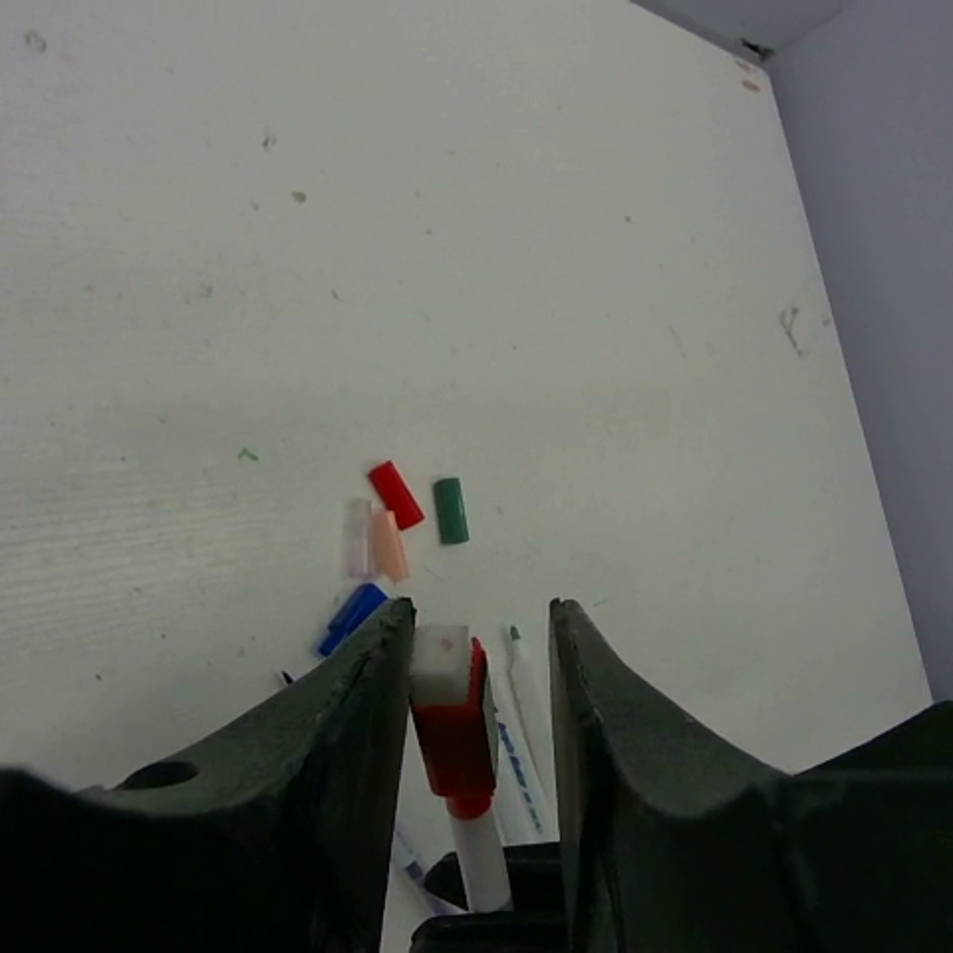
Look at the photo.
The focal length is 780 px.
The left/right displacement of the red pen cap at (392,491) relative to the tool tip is 5.4 centimeters to the left.
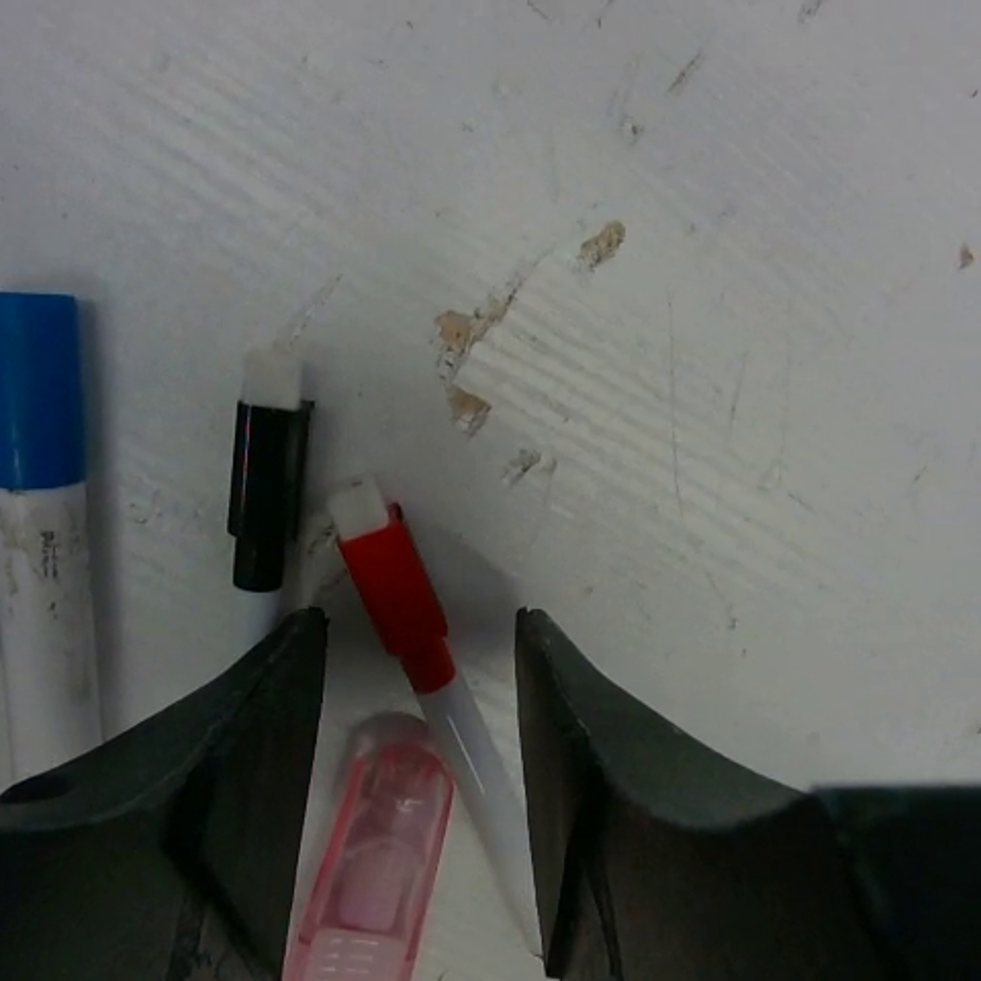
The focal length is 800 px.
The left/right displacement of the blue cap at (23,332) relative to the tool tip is 6.1 centimeters to the left.
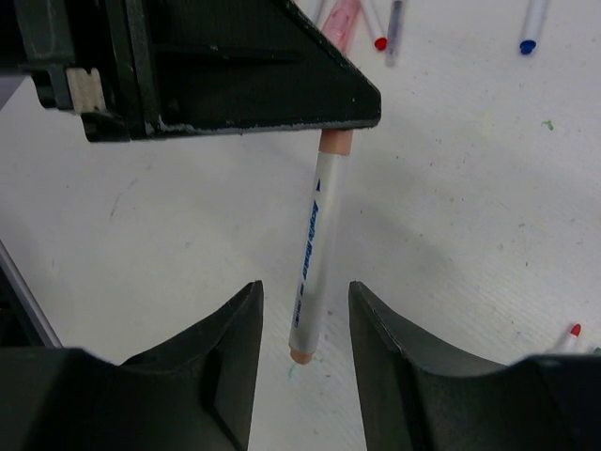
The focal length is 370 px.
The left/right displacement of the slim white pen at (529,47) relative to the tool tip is 15.0 centimeters to the right.
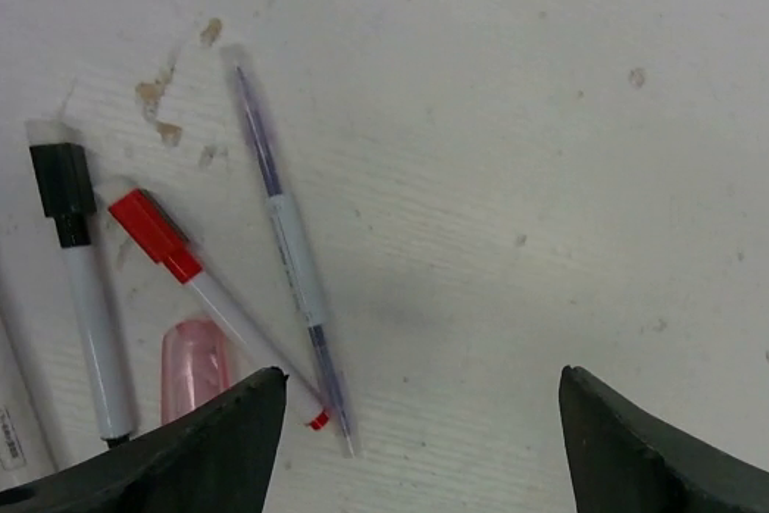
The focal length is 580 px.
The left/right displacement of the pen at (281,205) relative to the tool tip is 5.6 centimeters to the left.
